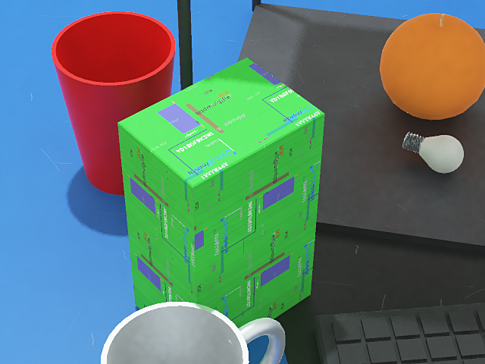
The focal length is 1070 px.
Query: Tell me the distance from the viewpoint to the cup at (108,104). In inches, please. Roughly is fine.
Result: 28 inches.
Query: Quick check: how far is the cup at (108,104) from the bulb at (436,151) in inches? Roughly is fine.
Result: 10 inches.
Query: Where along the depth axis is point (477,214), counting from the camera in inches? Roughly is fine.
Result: 30 inches.
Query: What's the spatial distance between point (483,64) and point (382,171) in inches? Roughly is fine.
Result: 4 inches.
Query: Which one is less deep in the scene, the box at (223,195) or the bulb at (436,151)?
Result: The box.
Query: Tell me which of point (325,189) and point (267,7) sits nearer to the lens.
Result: Point (325,189).
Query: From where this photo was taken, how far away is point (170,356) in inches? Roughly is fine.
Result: 25 inches.
